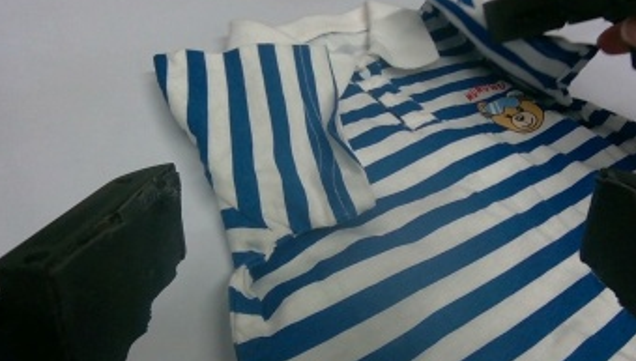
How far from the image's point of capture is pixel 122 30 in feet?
0.792

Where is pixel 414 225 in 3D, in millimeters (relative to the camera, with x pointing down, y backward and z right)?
(18, -166, 40)

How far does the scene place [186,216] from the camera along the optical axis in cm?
16.7

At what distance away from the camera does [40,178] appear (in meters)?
0.169

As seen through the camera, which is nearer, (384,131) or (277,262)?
(277,262)

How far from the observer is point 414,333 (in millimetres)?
133

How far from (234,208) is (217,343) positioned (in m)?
0.048

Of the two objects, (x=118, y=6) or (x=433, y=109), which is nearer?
(x=433, y=109)

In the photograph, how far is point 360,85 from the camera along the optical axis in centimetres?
22.8

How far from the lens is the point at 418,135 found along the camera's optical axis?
0.204m

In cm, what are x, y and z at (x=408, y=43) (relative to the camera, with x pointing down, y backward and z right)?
(-8.8, -25.5, 5.8)

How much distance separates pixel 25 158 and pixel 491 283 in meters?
0.195

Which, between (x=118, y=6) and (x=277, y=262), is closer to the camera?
(x=277, y=262)

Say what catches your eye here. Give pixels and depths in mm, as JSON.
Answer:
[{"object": "small bear logo", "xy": [513, 113], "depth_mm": 233}]

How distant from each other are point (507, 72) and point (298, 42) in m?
0.131

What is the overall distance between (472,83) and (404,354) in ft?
0.592

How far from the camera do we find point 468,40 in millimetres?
264

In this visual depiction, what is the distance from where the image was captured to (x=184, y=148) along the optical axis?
7.47 inches
